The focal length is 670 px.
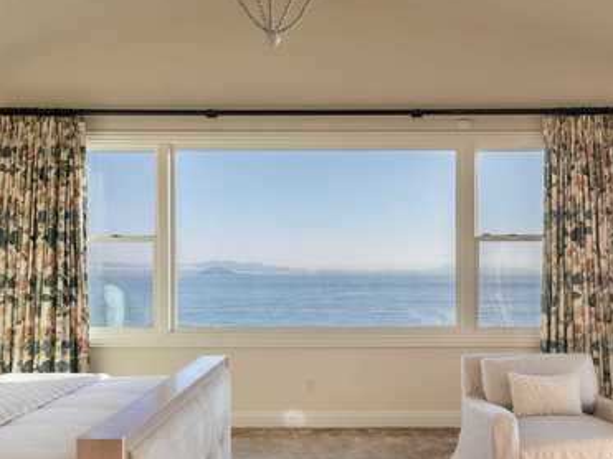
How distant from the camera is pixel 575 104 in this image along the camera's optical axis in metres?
5.35

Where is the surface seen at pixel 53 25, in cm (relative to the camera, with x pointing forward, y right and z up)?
(480, -178, 142)

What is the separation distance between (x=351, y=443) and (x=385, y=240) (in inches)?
84.8

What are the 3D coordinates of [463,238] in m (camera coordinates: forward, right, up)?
(5.32, 1.22, -0.08)

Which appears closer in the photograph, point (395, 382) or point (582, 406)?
point (582, 406)

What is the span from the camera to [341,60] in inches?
210

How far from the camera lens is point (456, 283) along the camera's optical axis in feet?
17.5

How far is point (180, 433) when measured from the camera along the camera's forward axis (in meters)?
2.33

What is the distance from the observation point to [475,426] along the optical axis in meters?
3.46

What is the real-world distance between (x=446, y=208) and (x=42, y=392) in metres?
3.57

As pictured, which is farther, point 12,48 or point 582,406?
point 12,48

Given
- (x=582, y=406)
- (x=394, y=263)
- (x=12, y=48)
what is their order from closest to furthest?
1. (x=582, y=406)
2. (x=12, y=48)
3. (x=394, y=263)

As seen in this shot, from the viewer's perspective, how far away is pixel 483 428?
331 cm

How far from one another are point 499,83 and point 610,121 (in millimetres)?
852

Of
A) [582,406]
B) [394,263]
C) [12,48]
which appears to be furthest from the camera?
[394,263]

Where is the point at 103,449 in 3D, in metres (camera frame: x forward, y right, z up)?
(1.76, -0.55, -0.60)

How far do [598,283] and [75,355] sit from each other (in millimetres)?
3917

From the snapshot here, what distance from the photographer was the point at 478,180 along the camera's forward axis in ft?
17.7

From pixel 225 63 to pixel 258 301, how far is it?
6.29 ft

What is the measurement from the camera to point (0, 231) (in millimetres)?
4948

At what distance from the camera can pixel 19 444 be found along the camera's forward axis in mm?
2008

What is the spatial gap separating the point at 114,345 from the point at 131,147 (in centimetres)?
156
